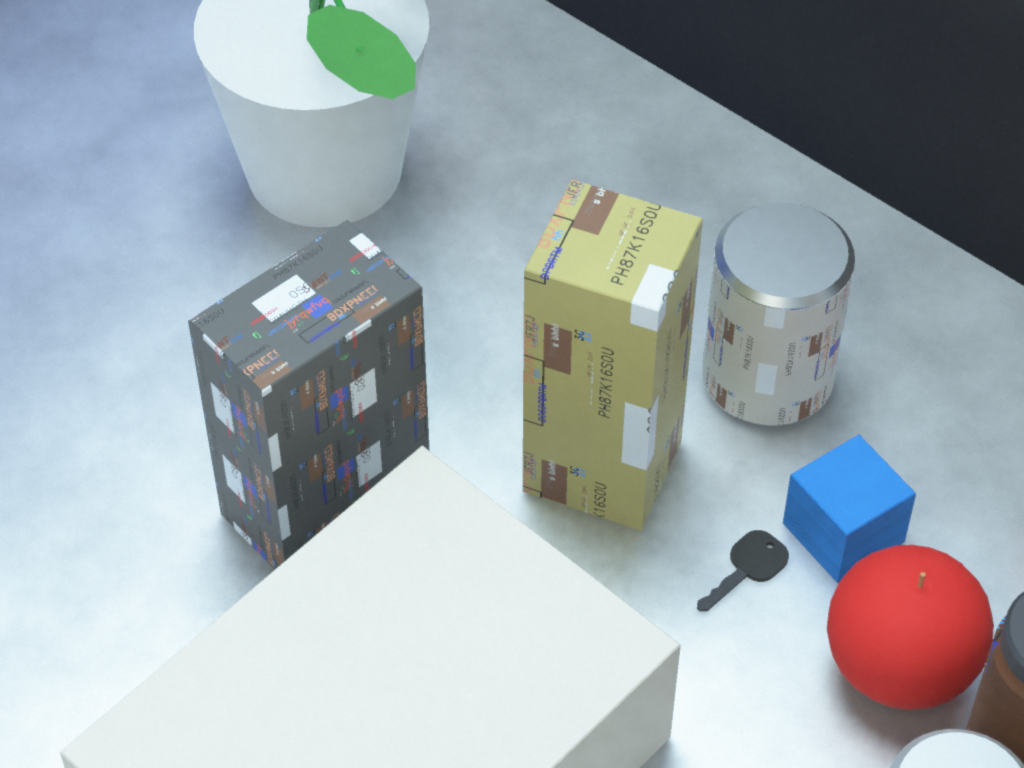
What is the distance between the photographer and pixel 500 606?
44.96 inches

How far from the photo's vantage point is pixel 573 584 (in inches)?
45.26

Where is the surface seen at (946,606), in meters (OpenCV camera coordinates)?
(0.212, 0.108, 1.161)

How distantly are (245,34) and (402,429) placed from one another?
10.19 inches

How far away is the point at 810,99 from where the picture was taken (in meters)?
1.67

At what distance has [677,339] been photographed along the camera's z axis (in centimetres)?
120.1

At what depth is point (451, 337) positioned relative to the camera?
4.457 feet

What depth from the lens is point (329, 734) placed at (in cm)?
109.9

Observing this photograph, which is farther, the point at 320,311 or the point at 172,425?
the point at 172,425

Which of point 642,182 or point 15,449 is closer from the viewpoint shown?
point 15,449

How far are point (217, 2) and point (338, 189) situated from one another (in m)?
0.13

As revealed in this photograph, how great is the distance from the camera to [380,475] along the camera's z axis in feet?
4.11

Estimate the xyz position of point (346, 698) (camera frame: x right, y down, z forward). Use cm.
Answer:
(-7.7, 14.7, 111.1)

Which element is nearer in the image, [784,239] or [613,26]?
[784,239]

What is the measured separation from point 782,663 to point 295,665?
0.865 ft

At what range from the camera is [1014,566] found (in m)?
1.26

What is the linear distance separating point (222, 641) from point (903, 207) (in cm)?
72.2

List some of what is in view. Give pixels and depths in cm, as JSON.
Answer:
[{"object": "can", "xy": [776, 312], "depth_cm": 123.8}]
